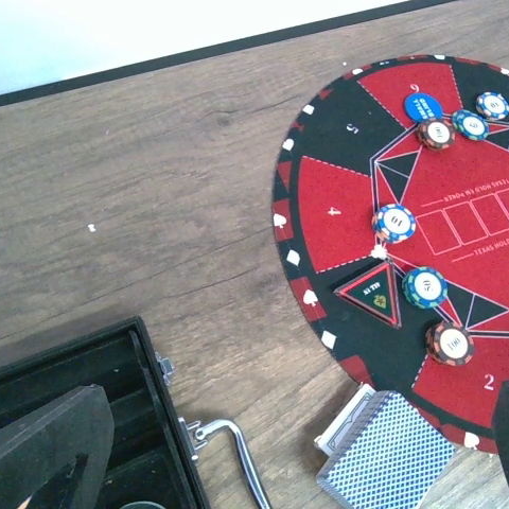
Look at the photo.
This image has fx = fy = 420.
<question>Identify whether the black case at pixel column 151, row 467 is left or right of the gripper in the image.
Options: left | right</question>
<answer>left</answer>
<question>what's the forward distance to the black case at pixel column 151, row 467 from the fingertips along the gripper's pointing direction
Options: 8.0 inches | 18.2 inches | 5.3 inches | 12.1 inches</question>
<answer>5.3 inches</answer>
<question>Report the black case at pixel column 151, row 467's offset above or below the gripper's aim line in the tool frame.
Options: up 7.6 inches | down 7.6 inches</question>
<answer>down 7.6 inches</answer>
